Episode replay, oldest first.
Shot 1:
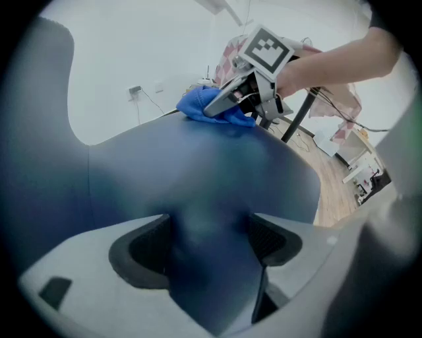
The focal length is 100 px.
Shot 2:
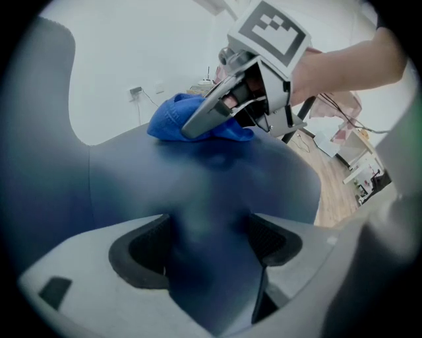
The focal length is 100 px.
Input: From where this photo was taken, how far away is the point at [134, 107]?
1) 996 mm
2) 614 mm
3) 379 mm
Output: 2)
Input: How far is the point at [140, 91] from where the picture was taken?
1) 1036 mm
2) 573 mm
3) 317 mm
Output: 2)
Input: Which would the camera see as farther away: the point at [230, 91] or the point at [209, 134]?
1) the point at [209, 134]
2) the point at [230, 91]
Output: 1)
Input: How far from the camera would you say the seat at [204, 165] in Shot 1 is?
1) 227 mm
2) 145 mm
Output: 2)
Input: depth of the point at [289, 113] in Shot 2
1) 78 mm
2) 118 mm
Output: 2)
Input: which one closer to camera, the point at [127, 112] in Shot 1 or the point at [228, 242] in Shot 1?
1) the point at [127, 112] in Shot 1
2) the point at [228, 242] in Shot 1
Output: 2)
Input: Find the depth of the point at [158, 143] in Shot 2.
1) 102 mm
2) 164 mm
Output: 2)
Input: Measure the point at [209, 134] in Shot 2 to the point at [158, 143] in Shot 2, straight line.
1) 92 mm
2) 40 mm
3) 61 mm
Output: 1)
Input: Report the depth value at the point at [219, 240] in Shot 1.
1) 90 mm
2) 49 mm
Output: 1)
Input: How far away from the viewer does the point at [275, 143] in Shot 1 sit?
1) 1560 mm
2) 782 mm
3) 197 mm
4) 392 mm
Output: 3)
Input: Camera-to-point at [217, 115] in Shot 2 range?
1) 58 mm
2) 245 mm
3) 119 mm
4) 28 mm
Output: 3)
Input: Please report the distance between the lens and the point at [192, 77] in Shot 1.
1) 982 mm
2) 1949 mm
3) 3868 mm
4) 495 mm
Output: 1)
